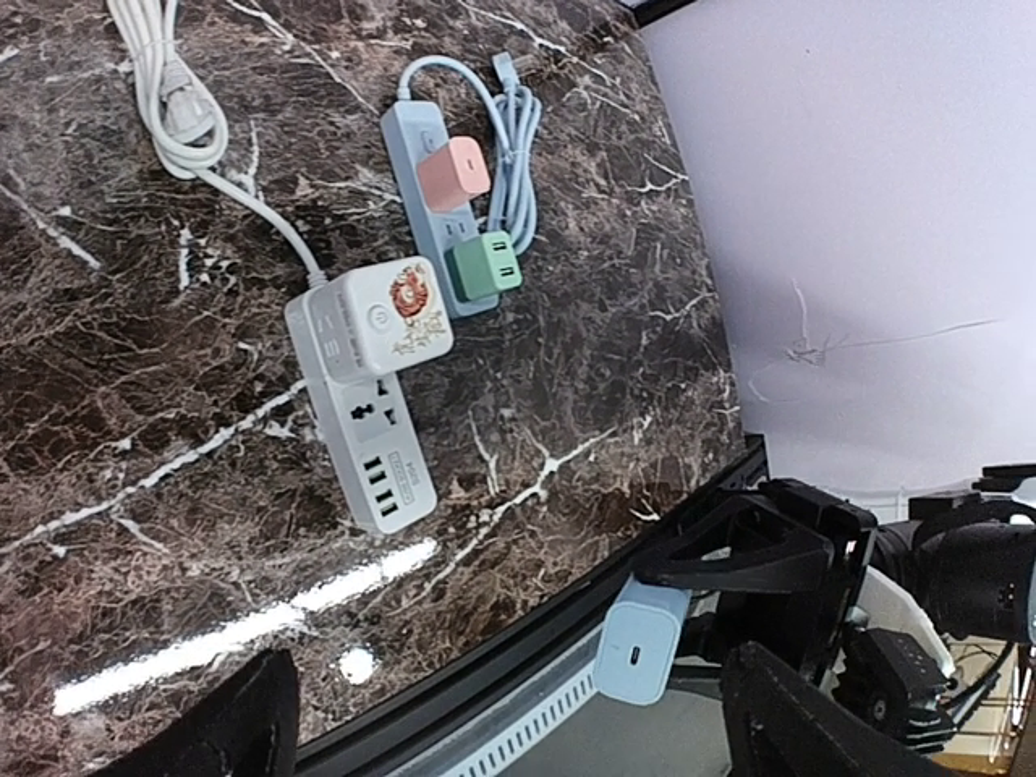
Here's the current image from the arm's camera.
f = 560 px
Is the green adapter near (486, 266) less wide than 29 mm?
no
If someone slid the white strip near (365, 376) over to the pink adapter near (452, 169), would it travel up or down in the frame?
up
Along the camera's axes, how far is it from the green adapter near (486, 266) to the white strip near (365, 376) in each of left/right, up/down and forward/back? A rough figure will do.
left by 62 mm; down by 74 mm; back by 71 mm
